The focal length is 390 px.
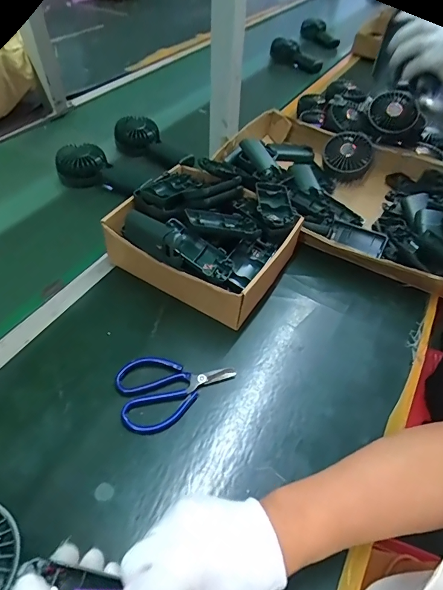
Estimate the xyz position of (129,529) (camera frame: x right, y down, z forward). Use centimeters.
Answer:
(-8.0, 20.3, 34.1)

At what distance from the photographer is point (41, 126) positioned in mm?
838

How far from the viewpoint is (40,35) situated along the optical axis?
774mm

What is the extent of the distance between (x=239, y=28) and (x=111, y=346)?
0.481 meters

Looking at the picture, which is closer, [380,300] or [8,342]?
[8,342]

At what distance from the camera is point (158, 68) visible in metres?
1.013

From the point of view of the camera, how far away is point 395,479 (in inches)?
13.33

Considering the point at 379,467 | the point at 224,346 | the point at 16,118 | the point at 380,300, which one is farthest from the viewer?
the point at 16,118

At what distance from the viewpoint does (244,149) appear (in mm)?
657

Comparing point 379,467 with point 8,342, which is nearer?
point 379,467

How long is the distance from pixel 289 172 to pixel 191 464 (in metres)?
0.511

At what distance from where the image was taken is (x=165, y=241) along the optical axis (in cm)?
43.2

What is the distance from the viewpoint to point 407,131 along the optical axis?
2.464ft

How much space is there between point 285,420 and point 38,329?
1.016ft

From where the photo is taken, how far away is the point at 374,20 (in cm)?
123.3

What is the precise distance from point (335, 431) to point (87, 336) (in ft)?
0.985

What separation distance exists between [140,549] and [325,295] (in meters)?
0.368

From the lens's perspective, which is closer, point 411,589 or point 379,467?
point 379,467

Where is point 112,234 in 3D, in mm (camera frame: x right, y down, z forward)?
(-135, -75, 487)

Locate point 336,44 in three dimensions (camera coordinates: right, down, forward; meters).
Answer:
(0.367, -0.800, 1.254)

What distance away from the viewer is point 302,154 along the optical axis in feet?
2.439

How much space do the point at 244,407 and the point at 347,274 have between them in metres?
0.262

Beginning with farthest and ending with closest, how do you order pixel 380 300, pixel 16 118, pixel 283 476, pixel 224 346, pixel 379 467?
pixel 16 118, pixel 380 300, pixel 224 346, pixel 283 476, pixel 379 467
